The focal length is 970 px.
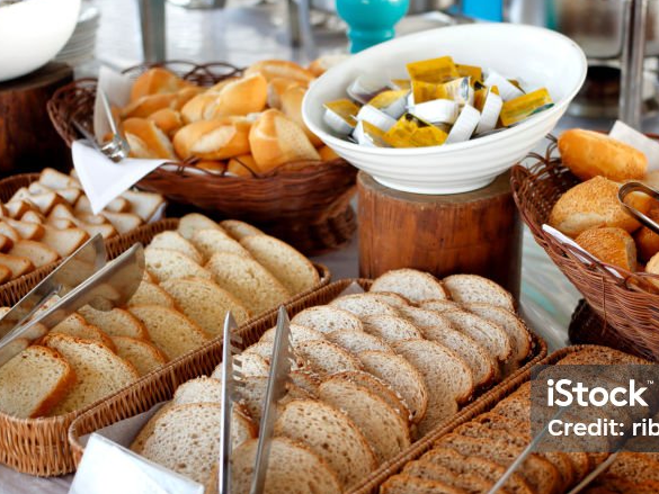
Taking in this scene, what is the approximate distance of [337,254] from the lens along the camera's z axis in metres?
1.55

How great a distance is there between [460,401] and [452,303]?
171 millimetres

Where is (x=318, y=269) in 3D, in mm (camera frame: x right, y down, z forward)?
(-15, 30, 1317)

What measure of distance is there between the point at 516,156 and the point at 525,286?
0.29 m

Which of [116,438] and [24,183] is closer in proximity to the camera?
[116,438]

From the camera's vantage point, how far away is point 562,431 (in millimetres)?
887

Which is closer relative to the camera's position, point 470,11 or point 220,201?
point 220,201

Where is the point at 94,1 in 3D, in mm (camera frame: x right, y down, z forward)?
(-884, -926, 3811)

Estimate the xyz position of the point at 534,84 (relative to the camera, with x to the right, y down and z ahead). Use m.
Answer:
(0.28, -0.22, 1.34)

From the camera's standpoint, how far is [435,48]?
1409 mm

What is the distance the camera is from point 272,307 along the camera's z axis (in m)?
1.20

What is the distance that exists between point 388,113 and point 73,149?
506 mm

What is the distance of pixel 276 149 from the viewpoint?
4.63ft

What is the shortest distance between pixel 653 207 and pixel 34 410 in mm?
725

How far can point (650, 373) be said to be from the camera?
985 millimetres

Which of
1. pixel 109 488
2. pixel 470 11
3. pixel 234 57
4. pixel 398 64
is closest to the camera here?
pixel 109 488

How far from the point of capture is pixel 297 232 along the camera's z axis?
4.95 feet

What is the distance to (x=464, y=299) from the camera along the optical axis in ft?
3.89

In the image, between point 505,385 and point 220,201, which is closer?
point 505,385

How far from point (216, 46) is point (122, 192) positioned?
1.86 meters

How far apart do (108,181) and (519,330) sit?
66 cm

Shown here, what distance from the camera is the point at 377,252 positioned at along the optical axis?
129cm

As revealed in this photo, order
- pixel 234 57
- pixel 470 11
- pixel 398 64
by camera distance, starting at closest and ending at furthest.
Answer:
1. pixel 398 64
2. pixel 234 57
3. pixel 470 11
